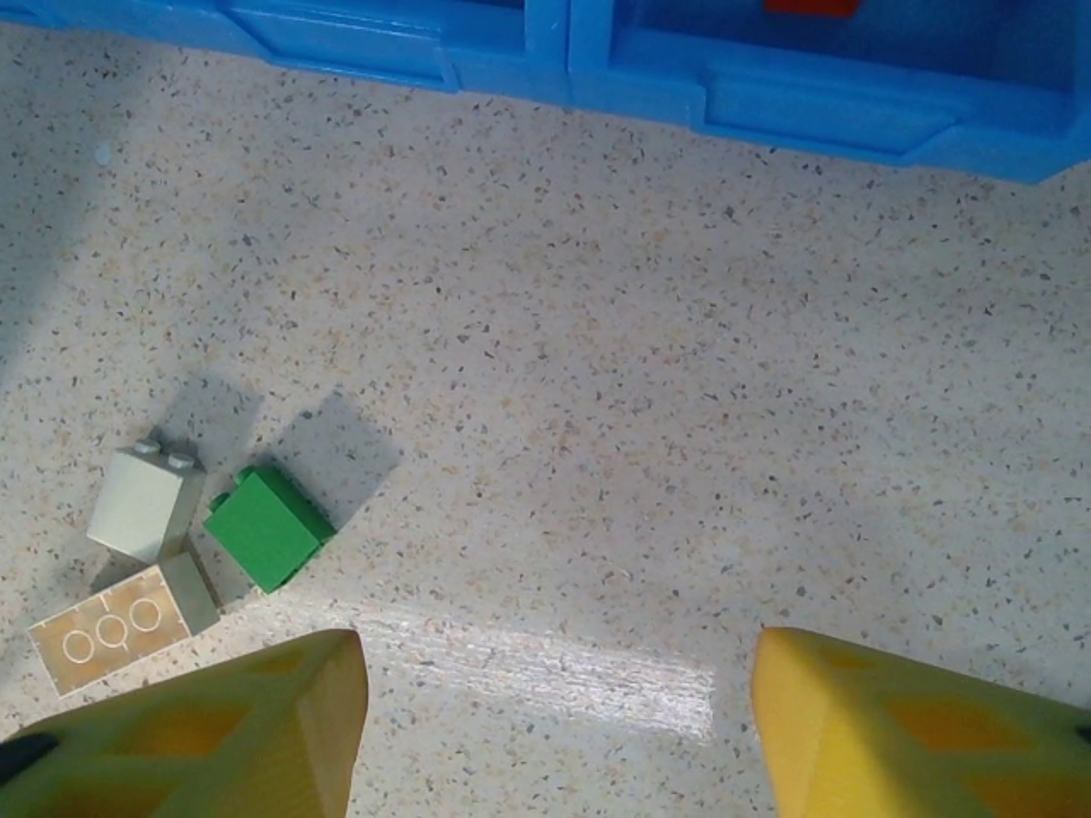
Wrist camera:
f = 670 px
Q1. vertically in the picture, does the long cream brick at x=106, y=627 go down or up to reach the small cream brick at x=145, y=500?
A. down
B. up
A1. B

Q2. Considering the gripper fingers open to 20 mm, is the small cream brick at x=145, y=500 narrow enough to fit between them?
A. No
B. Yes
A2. A

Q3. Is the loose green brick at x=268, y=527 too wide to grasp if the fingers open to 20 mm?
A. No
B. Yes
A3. B

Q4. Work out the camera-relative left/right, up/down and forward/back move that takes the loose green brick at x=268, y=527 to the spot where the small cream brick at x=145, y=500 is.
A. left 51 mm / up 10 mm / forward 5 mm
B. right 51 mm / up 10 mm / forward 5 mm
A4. A

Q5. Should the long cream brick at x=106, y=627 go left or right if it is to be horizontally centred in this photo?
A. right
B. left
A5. A

